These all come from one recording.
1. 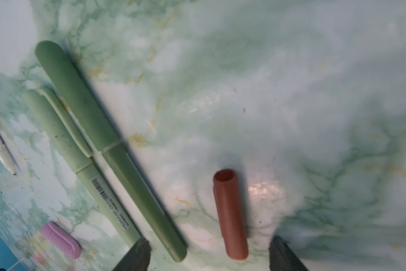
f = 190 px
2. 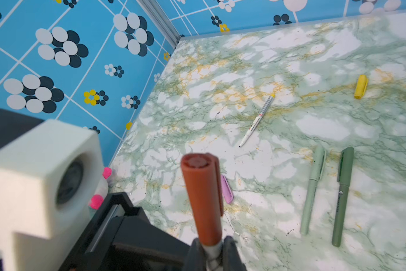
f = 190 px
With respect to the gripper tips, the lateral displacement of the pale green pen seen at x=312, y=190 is 162 millimeters right.
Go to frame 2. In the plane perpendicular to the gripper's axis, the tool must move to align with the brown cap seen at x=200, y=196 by 3 millimeters left and 36 millimeters up.
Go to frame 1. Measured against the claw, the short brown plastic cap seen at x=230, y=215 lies right.
